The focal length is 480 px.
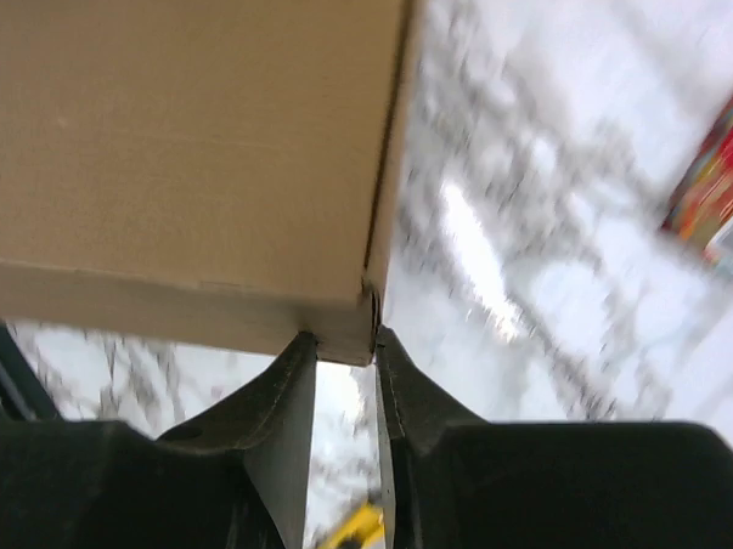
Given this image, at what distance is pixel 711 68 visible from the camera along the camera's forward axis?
0.810ft

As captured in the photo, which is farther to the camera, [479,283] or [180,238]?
[479,283]

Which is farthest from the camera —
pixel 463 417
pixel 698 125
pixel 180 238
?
pixel 698 125

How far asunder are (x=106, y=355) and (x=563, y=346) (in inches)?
11.36

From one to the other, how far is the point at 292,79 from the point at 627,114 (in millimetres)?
200

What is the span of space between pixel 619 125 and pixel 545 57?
0.055m

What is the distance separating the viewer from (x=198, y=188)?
0.130 metres

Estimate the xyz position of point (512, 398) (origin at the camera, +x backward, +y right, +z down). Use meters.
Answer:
(-0.299, 0.092, 0.078)

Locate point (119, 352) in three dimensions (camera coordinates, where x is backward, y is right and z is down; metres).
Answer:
(-0.304, -0.159, 0.050)

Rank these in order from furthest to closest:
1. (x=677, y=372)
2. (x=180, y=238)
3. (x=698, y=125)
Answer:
(x=677, y=372) → (x=698, y=125) → (x=180, y=238)

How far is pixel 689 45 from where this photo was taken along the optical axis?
0.245m

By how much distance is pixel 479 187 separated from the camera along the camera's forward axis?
268 mm

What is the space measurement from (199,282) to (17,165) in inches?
2.53

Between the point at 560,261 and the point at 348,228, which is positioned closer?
the point at 348,228

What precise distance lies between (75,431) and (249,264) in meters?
0.091

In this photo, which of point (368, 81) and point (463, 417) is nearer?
point (463, 417)

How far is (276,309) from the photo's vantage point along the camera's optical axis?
131mm

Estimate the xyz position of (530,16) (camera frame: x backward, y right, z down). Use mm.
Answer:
(-245, 85, -133)

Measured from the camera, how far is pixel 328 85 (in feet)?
0.461

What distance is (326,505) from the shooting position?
326 mm

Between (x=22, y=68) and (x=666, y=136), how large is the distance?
29.0cm

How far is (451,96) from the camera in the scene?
256mm

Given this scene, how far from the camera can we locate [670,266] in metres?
0.274
